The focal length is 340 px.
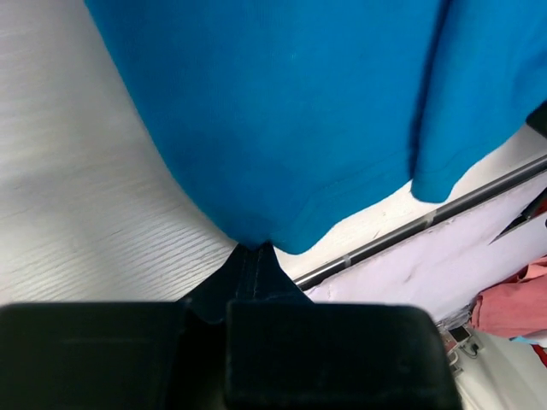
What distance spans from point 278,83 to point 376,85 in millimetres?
38

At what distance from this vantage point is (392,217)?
7.77 inches

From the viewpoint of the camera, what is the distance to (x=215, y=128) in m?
0.10

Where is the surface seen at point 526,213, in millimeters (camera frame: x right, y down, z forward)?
(240, 5, 307)

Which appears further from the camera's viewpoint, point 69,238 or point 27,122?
point 69,238

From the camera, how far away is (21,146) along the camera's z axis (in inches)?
3.13

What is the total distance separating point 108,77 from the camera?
0.08 m

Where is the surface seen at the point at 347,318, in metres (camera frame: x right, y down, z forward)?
(0.008, 0.011, 0.033)

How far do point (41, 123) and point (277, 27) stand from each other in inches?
2.40

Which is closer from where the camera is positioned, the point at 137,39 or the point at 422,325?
the point at 422,325

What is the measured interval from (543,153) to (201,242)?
24.5 centimetres

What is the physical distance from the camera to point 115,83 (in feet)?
0.26

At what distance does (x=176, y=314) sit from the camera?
0.04 metres

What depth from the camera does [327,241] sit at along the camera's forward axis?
181mm

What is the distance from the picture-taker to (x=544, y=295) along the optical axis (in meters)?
0.56

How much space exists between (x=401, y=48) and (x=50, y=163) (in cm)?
10.7

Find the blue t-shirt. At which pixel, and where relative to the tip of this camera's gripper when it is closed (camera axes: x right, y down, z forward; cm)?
(291, 120), offset (1.3, -4.4, -4.5)

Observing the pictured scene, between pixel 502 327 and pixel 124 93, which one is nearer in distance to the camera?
pixel 124 93
